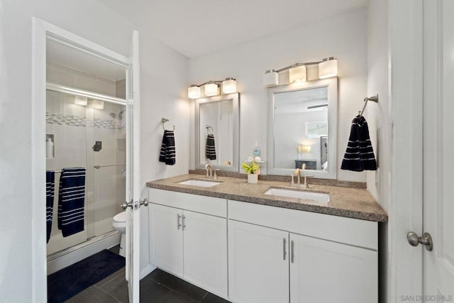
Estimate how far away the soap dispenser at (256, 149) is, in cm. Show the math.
Endpoints: (256, 141), (256, 156)
True size ≈ 16.3 cm
Apparent size = 156 − 141 = 15 px
Focal length ≈ 190 px
Distance = focal length × true size ÷ apparent size = 190 × 16.3 ÷ 15 = 206.5 cm
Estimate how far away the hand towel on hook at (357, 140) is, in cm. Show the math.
Endpoints: (362, 115), (354, 171)
True size ≈ 38.1 cm
Apparent size = √((362 − 354)² + (171 − 115)²) = 57 px
Distance = focal length × true size ÷ apparent size = 190 × 38.1 ÷ 57 = 127.0 cm
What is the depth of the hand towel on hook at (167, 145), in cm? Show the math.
Endpoints: (167, 129), (167, 165)
True size ≈ 39.3 cm
Apparent size = 165 − 129 = 36 px
Distance = focal length × true size ÷ apparent size = 190 × 39.3 ÷ 36 = 207.4 cm
